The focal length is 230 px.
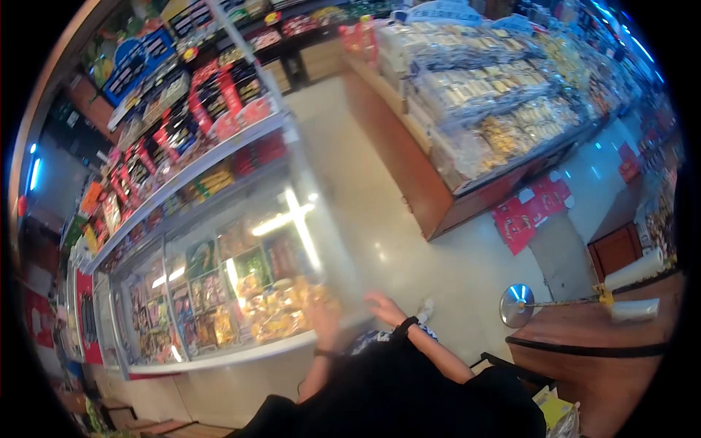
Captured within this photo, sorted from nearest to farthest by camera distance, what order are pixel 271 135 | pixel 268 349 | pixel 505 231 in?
pixel 268 349, pixel 271 135, pixel 505 231

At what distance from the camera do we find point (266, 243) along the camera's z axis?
3.371 feet

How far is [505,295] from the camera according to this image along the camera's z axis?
1.37 meters

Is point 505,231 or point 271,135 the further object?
point 505,231

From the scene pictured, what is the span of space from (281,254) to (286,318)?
33.4cm

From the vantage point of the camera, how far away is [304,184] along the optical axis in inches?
35.52

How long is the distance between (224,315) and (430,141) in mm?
1288

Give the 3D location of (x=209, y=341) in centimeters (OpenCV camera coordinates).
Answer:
(-70.3, 60.9, 83.5)

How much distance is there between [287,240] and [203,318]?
61.2 centimetres

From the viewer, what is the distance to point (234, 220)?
3.496 feet

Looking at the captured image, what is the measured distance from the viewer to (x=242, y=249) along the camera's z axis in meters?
1.06

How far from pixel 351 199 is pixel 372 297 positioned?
1581 millimetres

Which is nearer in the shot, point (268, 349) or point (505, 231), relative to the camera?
point (268, 349)

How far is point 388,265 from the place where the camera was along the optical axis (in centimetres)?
199.1

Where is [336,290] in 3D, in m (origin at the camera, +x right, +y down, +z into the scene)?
(-0.049, 0.244, 0.746)

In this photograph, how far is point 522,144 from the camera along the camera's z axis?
31.34 inches

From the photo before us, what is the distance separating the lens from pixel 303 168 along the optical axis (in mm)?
946

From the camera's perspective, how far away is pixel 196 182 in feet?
2.91

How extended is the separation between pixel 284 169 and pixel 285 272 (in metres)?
0.46

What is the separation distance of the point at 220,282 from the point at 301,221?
63.2 centimetres

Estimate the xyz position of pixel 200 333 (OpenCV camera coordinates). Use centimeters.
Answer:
(-77.2, 59.2, 85.5)

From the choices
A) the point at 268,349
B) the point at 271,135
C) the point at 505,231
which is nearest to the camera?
the point at 268,349

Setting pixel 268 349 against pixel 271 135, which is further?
pixel 271 135
